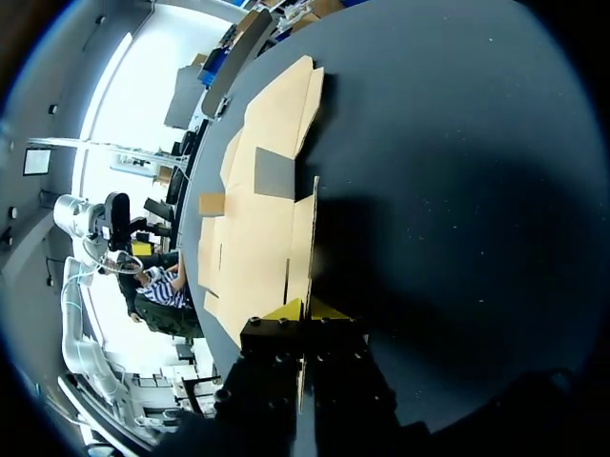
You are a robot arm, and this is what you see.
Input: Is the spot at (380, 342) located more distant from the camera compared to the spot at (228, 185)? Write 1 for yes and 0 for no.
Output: 0
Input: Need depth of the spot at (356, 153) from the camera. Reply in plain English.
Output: It's roughly 138 millimeters from the lens.
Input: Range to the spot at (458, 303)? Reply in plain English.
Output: 76 millimeters from the camera.
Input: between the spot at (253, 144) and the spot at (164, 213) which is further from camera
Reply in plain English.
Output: Looks like the spot at (164, 213).
